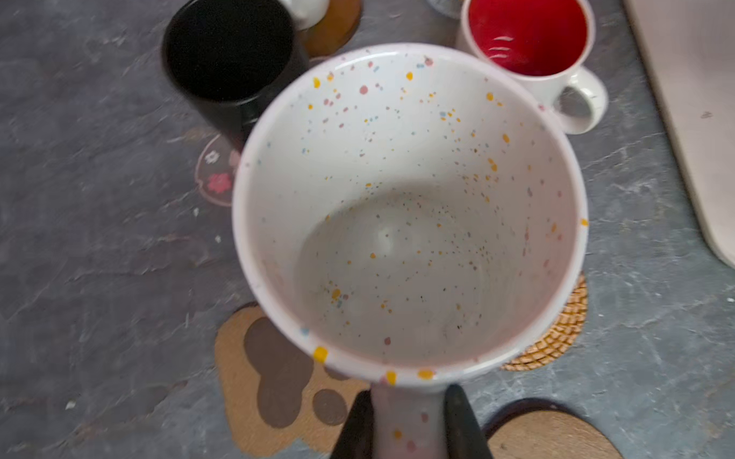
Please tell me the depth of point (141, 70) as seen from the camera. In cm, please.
34 cm
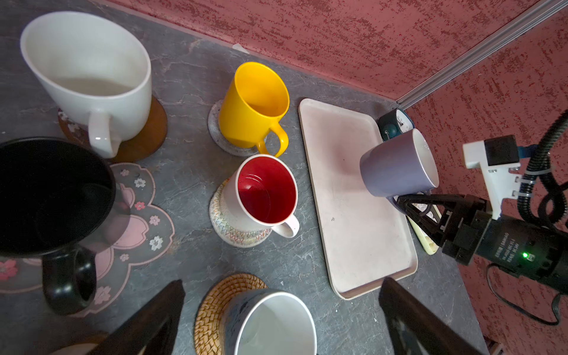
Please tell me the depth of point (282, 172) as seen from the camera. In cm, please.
27 cm
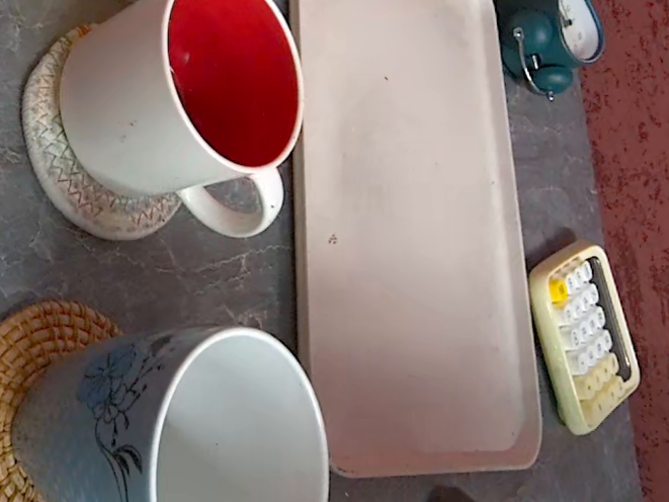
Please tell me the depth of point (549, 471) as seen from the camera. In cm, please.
66 cm
